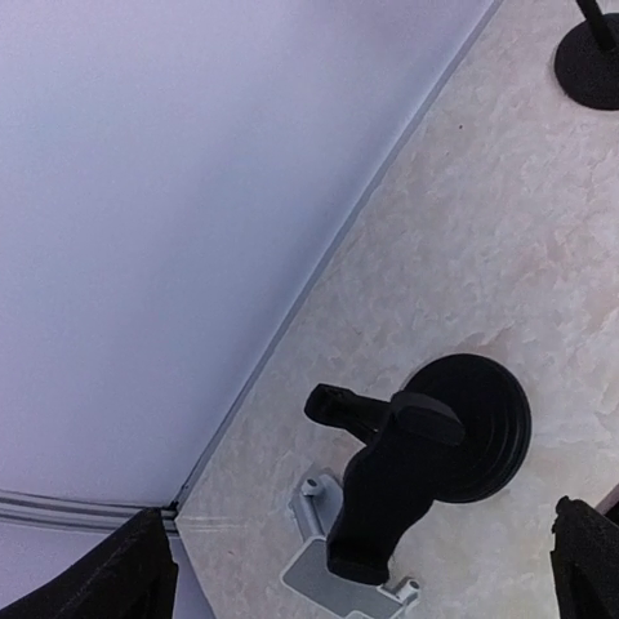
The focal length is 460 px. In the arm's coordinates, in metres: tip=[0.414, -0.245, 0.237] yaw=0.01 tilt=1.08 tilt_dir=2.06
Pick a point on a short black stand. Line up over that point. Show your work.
Short black stand: pixel (614, 58)
Going straight down, the gripper lands at: (590, 499)
Error right in the image ≈ 0.118 m
Error up in the image ≈ 0.321 m
Image right, in the arm's axes = (cos(yaw), sin(yaw)) = (cos(0.01), sin(0.01)) = (1.000, 0.010)
Image up, in the arm's axes = (-sin(yaw), cos(yaw)) = (-0.010, 1.000)
Move = error right × image right + error up × image up = 0.118 × (1.000, 0.010) + 0.321 × (-0.010, 1.000) = (0.115, 0.322) m
Goal = tip + move = (0.414, -0.245) + (0.115, 0.322) = (0.529, 0.077) m
Distance to move = √(0.115² + 0.322²) = 0.342 m
Lined up before the move (within 0.02 m)? 0.342 ≥ 0.02, so no
